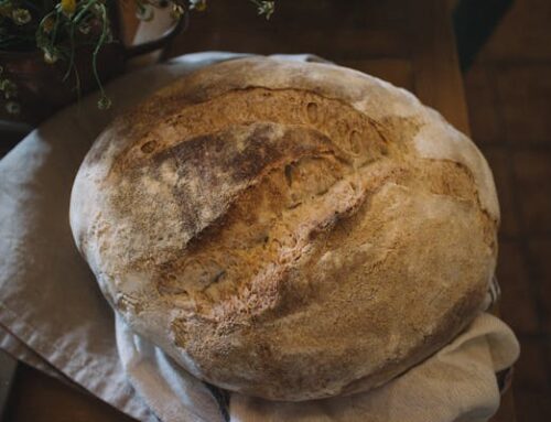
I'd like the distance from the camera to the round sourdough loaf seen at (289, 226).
Around 57.7 cm
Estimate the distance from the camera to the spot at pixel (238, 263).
Around 57.4 cm
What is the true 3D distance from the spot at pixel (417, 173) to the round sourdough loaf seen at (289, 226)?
Around 9.4 cm
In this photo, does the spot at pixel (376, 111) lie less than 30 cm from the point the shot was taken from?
No
